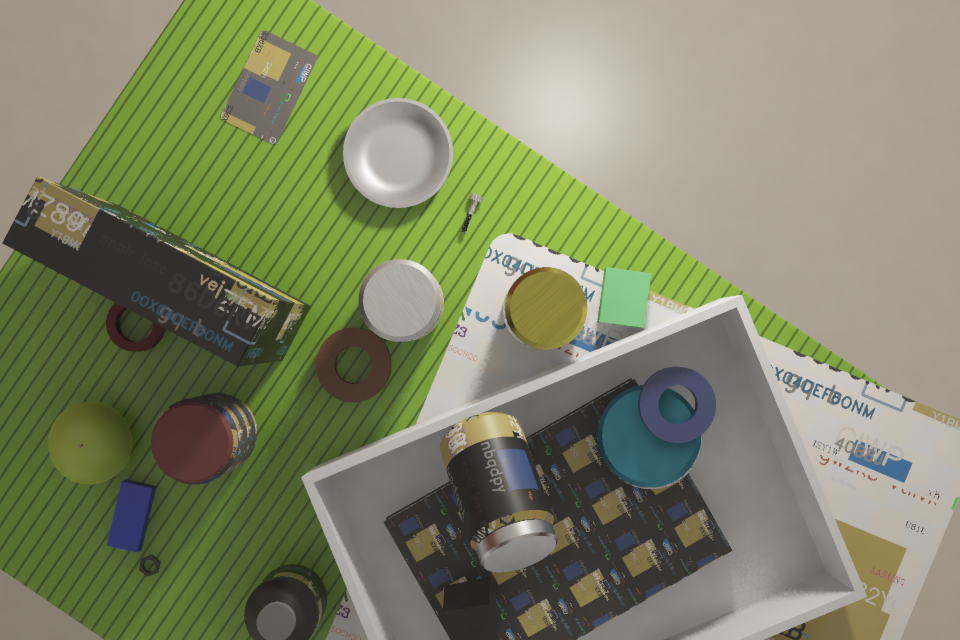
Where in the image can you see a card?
(269, 87)

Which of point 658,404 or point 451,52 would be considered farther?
point 451,52

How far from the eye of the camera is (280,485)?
5.052ft

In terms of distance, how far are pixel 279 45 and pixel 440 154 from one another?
16.9 cm

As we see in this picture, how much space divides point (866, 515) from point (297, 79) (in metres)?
0.620

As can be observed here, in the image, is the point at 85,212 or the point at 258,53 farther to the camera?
the point at 258,53

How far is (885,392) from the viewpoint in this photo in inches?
60.61

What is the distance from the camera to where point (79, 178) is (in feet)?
5.059

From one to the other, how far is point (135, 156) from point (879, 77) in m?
1.031

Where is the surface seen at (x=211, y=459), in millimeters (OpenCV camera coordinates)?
(-210, 109, 1391)

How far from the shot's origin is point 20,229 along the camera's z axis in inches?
49.36

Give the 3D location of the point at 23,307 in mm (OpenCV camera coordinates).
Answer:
(-395, -11, 1541)

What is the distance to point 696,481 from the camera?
1.536 metres

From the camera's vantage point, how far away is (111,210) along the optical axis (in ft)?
4.372

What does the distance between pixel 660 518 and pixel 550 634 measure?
13.5cm

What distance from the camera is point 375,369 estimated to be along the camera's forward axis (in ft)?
4.992

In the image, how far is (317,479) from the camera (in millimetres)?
1419

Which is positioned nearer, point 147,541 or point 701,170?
point 147,541

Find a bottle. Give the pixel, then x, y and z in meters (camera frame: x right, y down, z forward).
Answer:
(286,604), at (-0.154, 0.227, 1.422)
